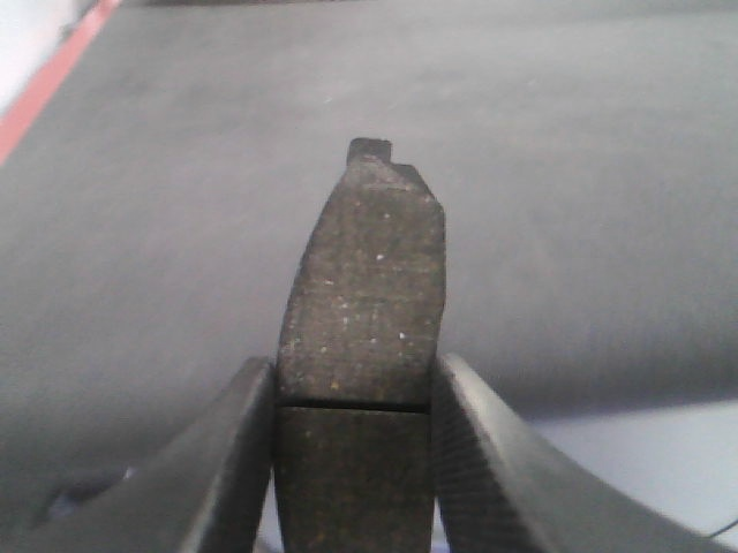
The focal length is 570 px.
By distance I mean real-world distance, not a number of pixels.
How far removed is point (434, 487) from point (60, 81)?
0.858 meters

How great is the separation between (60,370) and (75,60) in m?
0.631

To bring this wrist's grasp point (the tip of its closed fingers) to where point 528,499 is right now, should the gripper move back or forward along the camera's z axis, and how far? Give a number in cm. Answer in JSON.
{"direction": "back", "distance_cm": 4.8}

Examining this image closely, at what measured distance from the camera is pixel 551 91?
75.2cm

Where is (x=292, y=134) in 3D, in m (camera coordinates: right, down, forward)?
(-0.075, -0.139, 0.677)

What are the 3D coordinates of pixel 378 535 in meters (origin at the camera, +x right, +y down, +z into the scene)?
(0.005, 0.065, 0.130)

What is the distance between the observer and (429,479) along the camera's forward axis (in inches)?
5.27

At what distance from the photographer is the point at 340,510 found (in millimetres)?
128

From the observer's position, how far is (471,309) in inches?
17.70

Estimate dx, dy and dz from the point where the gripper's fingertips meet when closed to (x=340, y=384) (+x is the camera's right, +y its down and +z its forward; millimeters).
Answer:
(-4, 1, 12)

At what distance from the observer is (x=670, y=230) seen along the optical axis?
0.520m

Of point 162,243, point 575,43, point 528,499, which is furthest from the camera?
point 575,43

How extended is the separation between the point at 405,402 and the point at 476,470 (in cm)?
4.0

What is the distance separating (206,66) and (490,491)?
2.814ft

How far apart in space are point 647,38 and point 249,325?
803 millimetres

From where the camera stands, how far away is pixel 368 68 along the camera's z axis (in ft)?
2.713

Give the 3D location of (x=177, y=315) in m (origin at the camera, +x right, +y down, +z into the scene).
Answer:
(-0.140, 0.051, 0.449)

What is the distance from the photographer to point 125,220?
54.7cm

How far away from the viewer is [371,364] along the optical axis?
13.5cm

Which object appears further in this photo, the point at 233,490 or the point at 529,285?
the point at 529,285

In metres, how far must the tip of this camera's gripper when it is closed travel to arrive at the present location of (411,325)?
0.024

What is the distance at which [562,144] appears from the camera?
0.644 metres

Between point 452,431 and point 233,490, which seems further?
point 452,431

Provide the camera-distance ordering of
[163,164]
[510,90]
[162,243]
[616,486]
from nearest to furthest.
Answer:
[616,486], [162,243], [163,164], [510,90]

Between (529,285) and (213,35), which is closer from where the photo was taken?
(529,285)

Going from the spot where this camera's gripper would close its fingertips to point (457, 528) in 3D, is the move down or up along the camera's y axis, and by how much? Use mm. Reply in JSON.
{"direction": "down", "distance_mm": 19}

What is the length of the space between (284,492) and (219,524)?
2.40 inches
